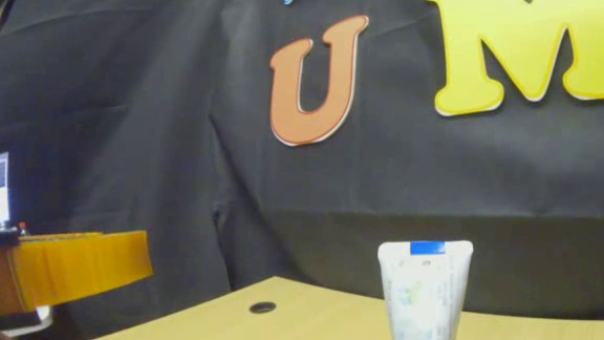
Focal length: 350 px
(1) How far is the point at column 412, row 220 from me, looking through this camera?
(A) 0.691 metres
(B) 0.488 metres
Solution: (B)
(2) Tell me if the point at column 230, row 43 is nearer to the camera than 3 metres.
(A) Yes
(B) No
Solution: (A)
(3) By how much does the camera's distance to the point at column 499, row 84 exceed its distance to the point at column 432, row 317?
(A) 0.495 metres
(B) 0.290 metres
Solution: (B)
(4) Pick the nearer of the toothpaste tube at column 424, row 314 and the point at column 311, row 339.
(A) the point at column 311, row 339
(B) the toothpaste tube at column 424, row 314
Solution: (B)
